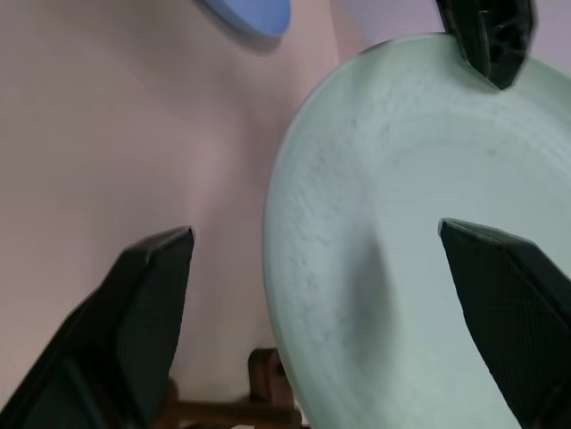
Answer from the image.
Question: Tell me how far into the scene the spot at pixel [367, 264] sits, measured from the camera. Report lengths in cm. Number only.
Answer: 12.4

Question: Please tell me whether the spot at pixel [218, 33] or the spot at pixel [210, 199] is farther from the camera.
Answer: spot at pixel [218, 33]

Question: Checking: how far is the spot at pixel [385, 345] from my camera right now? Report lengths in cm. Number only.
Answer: 11.5

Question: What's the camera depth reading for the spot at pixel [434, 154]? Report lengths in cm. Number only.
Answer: 15.7

